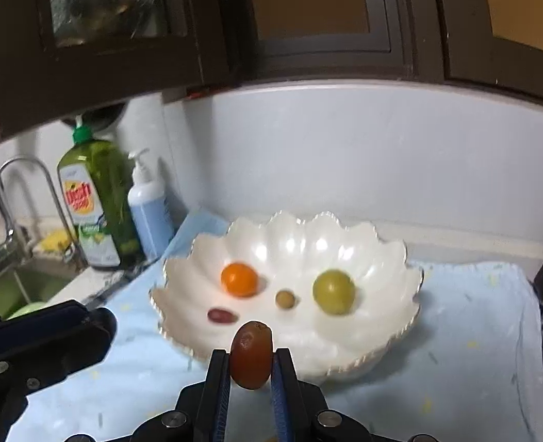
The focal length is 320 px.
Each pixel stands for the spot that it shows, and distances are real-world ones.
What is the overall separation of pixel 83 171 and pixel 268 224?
0.939ft

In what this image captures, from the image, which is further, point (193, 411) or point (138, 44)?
point (138, 44)

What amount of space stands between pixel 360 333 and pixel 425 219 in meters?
0.199

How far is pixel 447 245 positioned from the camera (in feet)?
1.283

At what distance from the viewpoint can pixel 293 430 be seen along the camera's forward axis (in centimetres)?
6.8

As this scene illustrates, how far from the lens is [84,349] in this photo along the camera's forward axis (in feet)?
0.333

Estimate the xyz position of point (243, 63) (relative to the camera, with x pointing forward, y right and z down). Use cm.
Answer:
(52.7, -4.5, -28.9)

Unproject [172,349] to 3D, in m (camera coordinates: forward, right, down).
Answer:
(0.312, -0.107, 0.137)

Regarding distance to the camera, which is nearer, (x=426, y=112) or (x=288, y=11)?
(x=426, y=112)

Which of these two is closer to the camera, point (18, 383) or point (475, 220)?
point (18, 383)

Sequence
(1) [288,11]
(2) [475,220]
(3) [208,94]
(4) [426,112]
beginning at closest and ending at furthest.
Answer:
(4) [426,112]
(2) [475,220]
(3) [208,94]
(1) [288,11]

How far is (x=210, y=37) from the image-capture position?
39.4cm

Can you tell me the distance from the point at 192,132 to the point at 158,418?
442mm

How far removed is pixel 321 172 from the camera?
1.402 ft

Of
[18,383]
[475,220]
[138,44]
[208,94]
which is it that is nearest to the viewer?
[18,383]

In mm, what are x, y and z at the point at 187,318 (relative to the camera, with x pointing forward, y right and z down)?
(326, -91, 105)

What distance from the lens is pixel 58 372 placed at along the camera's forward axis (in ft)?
0.291

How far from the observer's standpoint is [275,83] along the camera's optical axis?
42.9cm

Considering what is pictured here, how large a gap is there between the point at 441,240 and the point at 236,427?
348 mm

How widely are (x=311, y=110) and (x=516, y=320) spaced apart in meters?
0.359

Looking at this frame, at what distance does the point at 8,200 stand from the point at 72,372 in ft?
3.104

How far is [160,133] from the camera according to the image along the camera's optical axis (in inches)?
18.65

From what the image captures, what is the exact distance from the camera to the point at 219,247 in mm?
418
